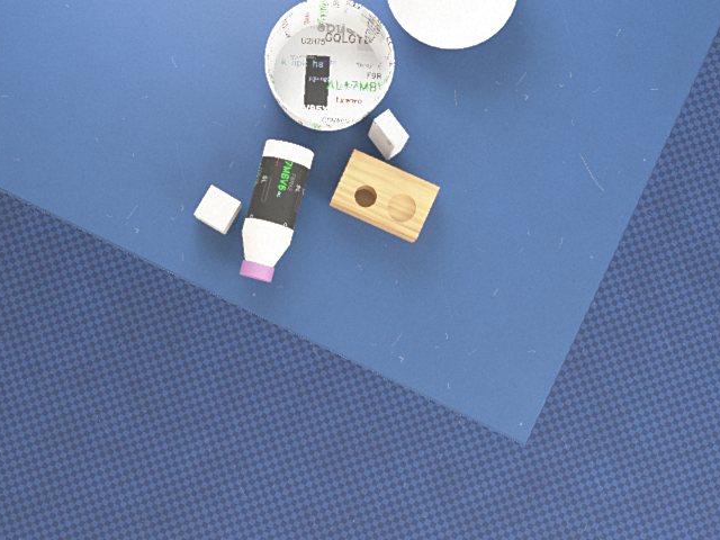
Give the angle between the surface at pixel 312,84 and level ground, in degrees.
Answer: 0
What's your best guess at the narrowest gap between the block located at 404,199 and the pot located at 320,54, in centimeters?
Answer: 2.3
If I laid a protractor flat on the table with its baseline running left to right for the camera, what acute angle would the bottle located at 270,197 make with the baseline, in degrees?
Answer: 75
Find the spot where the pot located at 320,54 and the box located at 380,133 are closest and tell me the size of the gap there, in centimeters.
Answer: 1.0
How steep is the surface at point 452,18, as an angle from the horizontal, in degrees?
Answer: 1
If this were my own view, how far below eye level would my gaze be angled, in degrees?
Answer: 84
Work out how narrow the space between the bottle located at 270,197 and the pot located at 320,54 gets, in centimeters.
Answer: 2.2
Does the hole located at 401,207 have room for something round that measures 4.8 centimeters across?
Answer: no
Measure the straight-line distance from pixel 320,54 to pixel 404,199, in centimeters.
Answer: 16.4
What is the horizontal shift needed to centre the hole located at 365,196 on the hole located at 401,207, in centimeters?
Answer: 3.5
